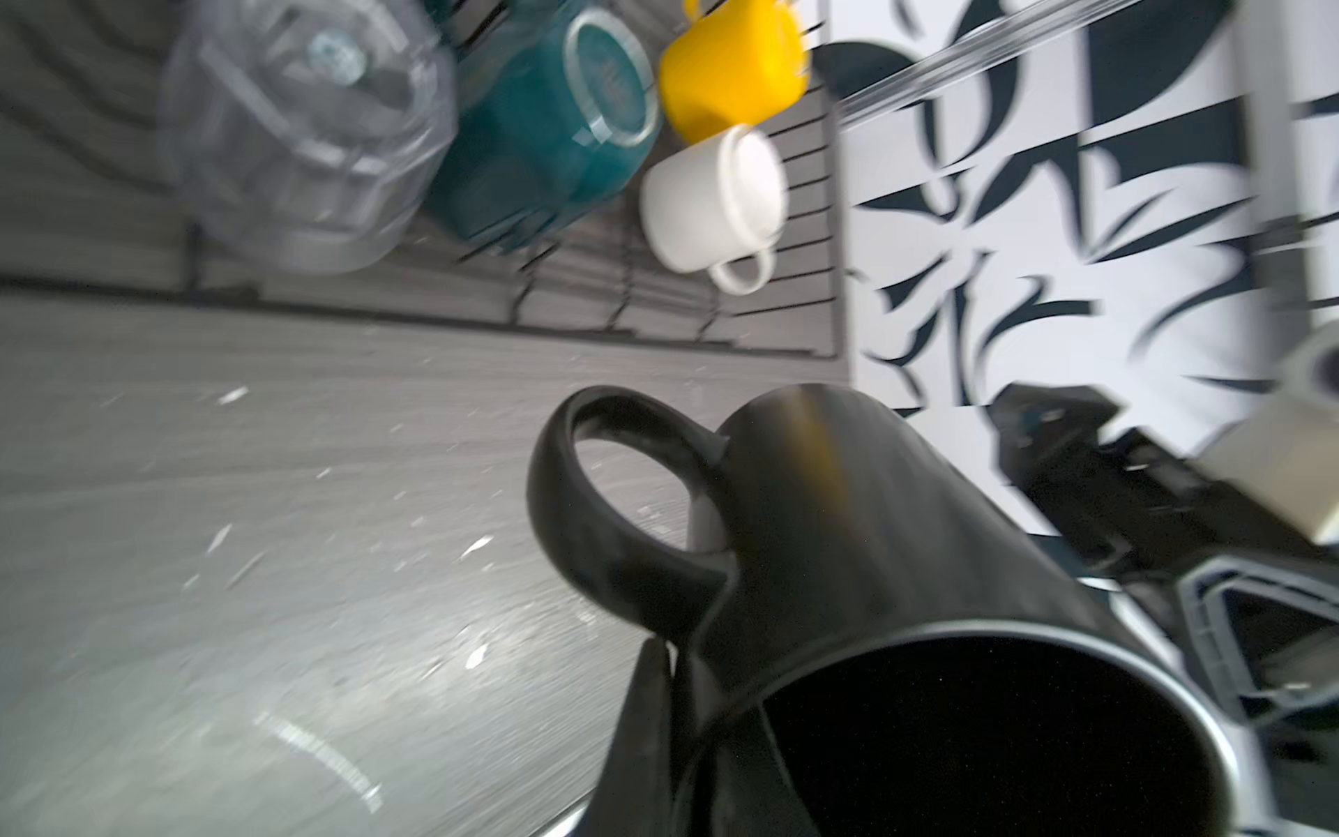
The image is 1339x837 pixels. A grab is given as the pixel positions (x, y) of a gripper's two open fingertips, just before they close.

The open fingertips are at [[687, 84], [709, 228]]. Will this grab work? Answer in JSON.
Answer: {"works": false, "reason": "finger_hits_object"}

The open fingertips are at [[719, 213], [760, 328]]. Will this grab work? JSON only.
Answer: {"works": false, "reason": "finger_hits_object"}

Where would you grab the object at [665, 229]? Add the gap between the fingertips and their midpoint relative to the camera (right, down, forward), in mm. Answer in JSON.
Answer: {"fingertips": [[705, 130], [745, 260]], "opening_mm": 90, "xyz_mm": [32, -142, 347]}

